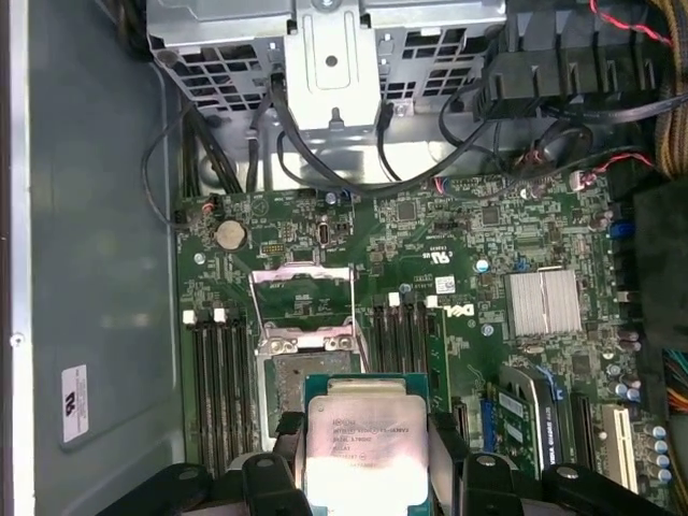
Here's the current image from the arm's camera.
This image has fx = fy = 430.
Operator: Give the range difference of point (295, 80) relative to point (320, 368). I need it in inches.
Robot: -2.6
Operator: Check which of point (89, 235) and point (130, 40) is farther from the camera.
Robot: point (130, 40)
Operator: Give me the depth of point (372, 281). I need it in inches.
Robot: 11.6
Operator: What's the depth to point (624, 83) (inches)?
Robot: 9.0
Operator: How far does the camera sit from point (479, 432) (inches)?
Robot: 11.2
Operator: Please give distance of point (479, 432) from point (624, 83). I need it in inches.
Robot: 8.9
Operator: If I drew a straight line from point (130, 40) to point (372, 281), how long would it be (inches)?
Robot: 8.1
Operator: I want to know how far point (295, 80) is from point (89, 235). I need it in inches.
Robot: 5.0
